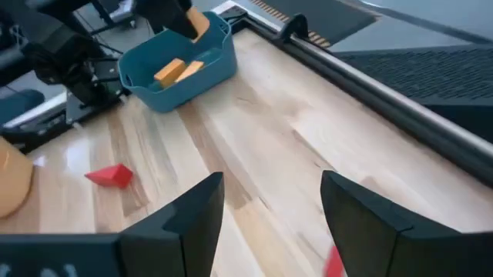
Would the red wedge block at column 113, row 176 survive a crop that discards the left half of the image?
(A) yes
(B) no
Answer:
B
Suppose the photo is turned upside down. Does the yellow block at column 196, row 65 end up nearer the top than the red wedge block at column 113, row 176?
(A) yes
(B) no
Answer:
B
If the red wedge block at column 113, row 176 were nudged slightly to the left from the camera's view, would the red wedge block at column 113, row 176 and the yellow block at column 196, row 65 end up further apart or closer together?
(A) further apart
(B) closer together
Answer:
A
